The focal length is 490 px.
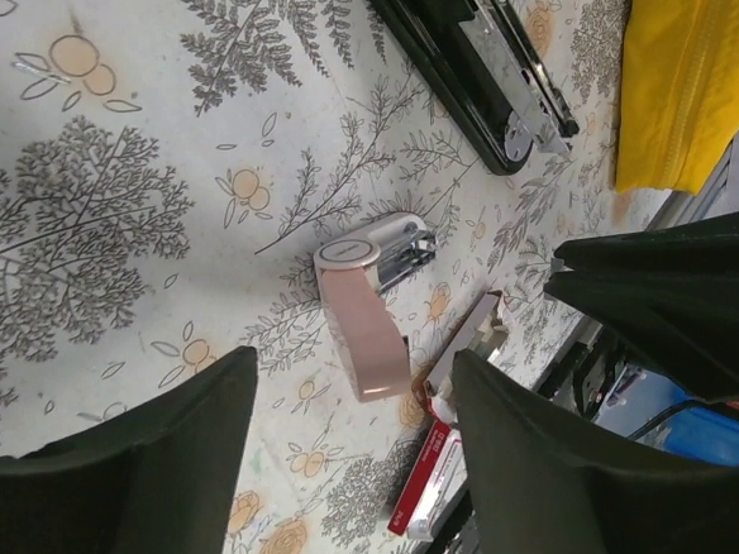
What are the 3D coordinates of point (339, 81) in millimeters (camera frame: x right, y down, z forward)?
(-11, -73, 185)

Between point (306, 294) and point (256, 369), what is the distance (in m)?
0.062

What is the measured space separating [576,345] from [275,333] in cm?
33.9

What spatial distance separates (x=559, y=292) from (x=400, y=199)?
8.0cm

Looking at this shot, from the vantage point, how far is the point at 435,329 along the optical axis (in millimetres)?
271

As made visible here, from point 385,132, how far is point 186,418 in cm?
15.3

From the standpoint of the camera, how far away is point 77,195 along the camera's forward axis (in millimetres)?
134

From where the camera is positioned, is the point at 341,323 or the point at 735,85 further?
the point at 735,85

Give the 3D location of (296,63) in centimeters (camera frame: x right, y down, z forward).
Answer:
(-2.5, -7.4, 17.1)

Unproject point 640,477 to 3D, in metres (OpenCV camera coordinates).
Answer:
(0.026, 0.019, 0.047)

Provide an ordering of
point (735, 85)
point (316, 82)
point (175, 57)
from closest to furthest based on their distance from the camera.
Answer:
point (175, 57) → point (316, 82) → point (735, 85)

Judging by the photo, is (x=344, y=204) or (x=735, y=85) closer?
(x=344, y=204)

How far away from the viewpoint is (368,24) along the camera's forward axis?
0.617ft

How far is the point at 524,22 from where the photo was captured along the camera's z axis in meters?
0.257

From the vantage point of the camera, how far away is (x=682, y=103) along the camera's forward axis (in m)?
0.329

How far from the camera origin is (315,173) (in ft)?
0.618

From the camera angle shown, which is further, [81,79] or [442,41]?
[442,41]

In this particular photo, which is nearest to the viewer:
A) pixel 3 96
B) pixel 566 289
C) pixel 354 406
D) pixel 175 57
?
pixel 3 96

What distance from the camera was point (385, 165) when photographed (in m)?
0.213

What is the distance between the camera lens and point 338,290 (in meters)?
0.170

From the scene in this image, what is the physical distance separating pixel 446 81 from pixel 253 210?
10.4cm

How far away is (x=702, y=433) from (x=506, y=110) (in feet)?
2.535

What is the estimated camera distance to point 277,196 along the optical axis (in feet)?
0.588
